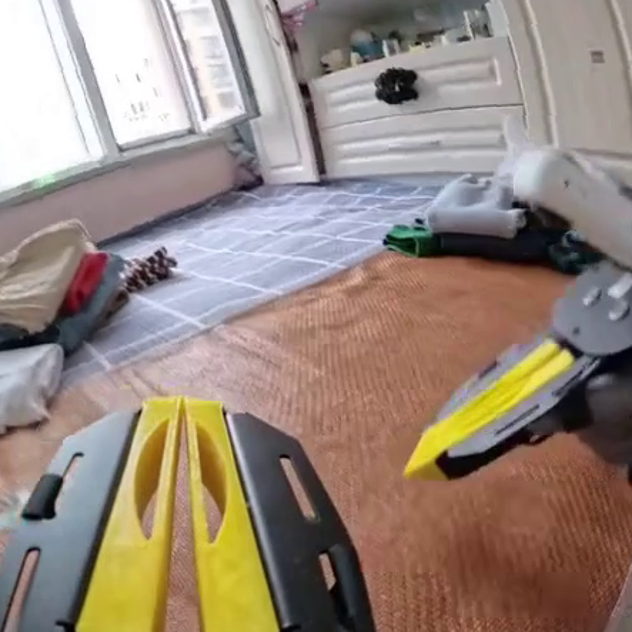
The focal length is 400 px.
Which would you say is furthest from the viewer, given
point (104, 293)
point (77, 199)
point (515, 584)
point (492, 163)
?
point (77, 199)

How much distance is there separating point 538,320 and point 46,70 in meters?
3.798

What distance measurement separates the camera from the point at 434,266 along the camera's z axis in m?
1.320

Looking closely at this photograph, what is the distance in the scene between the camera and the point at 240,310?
1168 millimetres

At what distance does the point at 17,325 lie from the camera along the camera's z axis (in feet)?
3.103

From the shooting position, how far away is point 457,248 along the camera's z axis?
1362 millimetres

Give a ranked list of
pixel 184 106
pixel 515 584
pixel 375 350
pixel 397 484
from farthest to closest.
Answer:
pixel 184 106, pixel 375 350, pixel 397 484, pixel 515 584

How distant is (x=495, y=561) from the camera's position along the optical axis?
371mm

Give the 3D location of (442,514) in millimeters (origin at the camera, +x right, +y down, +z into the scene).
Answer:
(163, 220, 439)

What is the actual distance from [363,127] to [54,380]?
8.640ft

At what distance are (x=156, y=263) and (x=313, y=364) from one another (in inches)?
42.61

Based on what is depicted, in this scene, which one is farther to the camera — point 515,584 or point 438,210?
point 438,210

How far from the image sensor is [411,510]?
0.452 meters

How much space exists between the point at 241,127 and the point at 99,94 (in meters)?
1.308

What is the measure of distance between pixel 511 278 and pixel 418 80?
1.758 metres

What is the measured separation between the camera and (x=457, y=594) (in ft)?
1.117

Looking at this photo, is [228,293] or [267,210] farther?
[267,210]

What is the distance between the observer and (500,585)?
344 millimetres

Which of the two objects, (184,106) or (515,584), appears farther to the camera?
(184,106)

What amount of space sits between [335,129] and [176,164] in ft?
4.556

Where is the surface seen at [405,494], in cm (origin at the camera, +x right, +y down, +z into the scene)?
(12.3, 21.3, 47.7)

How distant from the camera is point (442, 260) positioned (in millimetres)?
1356

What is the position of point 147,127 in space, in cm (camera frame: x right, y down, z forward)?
(-144.1, -185.4, 342.1)
